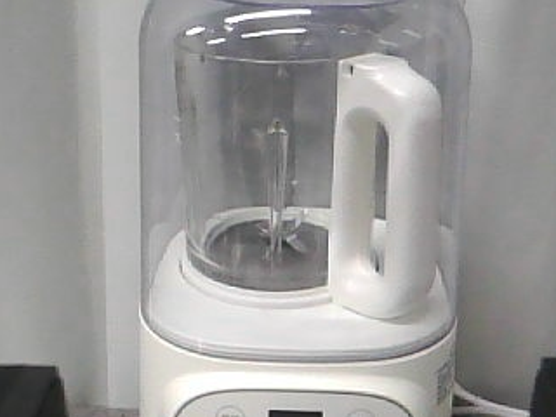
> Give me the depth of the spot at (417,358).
49.0 cm.
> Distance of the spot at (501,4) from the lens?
59.2 cm.
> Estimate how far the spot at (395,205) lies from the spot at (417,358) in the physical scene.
8.9 cm.
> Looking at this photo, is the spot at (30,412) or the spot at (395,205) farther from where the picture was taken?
The spot at (395,205).
